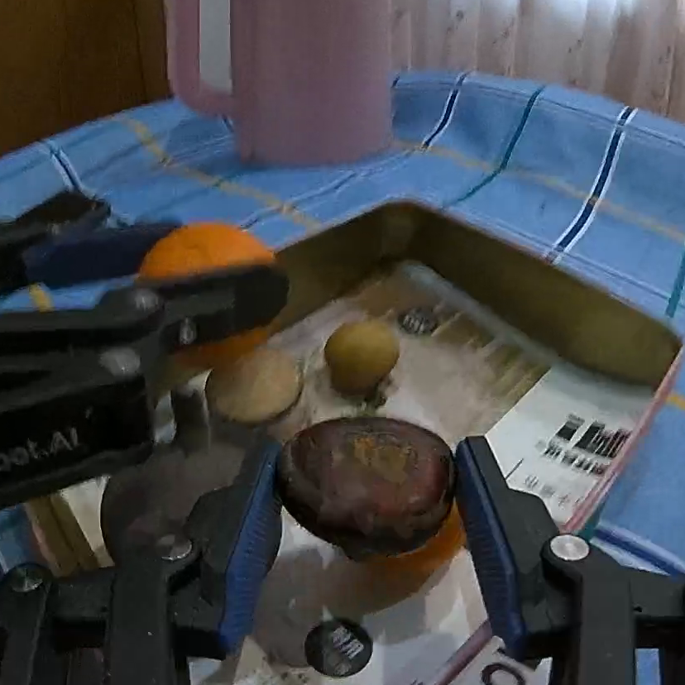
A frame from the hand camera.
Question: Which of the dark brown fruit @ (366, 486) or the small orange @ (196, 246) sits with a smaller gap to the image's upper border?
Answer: the small orange

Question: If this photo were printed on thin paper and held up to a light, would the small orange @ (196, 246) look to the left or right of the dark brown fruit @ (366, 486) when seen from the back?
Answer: right

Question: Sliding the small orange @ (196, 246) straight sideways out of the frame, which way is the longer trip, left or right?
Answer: right

